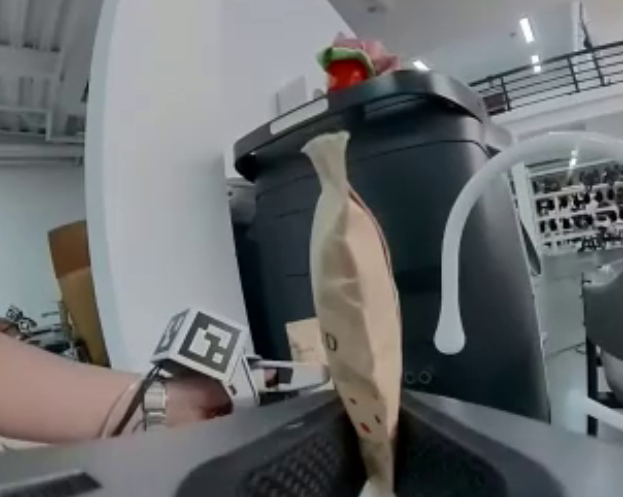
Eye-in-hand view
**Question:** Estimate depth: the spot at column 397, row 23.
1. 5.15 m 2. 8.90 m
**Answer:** 1

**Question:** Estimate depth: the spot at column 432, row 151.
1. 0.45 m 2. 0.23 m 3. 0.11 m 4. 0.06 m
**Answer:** 1

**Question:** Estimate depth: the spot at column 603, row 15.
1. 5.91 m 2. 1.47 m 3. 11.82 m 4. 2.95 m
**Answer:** 4

